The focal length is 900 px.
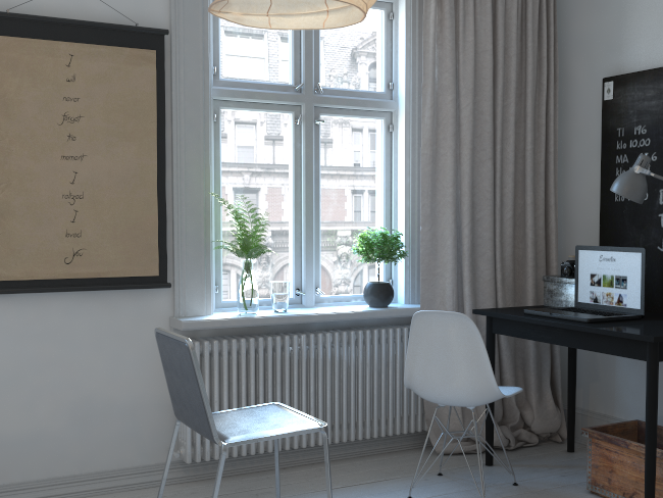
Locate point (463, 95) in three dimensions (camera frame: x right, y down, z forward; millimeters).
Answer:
(658, -764, 4493)

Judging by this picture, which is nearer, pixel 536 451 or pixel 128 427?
pixel 128 427

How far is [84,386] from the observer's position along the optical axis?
396 cm

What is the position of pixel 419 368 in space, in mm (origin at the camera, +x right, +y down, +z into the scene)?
(371, 504, 3778)

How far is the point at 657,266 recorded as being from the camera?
4.21 metres

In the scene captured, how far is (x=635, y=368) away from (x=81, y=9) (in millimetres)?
3074

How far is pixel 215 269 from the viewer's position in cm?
432

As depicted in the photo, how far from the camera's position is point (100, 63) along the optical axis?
3914mm

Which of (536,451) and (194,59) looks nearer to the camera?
(194,59)

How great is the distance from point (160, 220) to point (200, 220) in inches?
7.4

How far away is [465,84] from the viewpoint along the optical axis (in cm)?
449

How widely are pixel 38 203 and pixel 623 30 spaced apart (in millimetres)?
2894

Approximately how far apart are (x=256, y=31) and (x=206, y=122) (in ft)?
1.87

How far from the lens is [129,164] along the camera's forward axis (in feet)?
13.1

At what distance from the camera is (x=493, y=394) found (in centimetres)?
369

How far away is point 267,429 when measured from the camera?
320 cm

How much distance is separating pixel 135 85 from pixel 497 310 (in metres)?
1.94

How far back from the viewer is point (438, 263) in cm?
451

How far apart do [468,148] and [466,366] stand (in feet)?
4.22

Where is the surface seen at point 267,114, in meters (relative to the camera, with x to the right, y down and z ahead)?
(-0.31, -0.65, 4.44)

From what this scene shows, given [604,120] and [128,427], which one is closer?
[128,427]
